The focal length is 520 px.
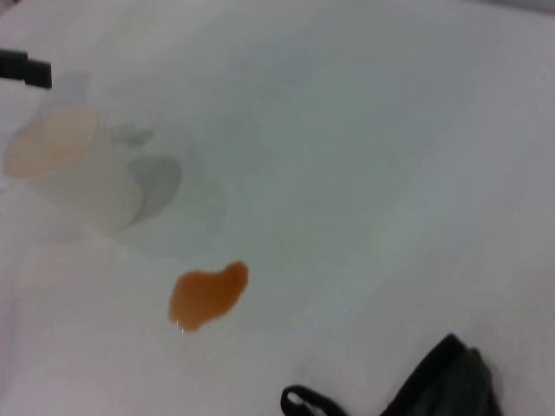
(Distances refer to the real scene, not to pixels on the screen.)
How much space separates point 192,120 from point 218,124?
0.03 metres

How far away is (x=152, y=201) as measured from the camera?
0.42m

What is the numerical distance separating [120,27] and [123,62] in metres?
0.08

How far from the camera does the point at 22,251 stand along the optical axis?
43.4 centimetres

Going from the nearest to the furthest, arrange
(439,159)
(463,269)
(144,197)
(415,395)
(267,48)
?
(415,395) → (463,269) → (439,159) → (144,197) → (267,48)

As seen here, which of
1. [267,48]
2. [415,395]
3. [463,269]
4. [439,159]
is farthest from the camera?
[267,48]

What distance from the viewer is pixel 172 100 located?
0.50m

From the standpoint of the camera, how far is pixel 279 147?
412 millimetres

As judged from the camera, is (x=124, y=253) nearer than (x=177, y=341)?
No

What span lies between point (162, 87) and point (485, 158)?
31.4 centimetres

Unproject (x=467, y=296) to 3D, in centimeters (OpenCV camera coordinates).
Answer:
(10.2, 4.8, 29.2)

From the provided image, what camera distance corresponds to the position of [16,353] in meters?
0.37

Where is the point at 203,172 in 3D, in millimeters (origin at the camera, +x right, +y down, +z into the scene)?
(-65, -30, 423)

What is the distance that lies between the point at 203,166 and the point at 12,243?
0.17 meters

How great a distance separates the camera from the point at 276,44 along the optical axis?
1.640 ft

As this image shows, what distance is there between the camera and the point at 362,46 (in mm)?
457

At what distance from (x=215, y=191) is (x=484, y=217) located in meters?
0.20

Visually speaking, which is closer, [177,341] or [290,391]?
[290,391]

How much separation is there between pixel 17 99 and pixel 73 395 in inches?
15.32

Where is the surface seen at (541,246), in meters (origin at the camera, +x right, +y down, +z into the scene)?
(0.144, 0.021, 0.296)

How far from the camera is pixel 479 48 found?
1.344ft

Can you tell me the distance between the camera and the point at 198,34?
1.822 ft

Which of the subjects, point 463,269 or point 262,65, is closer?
point 463,269
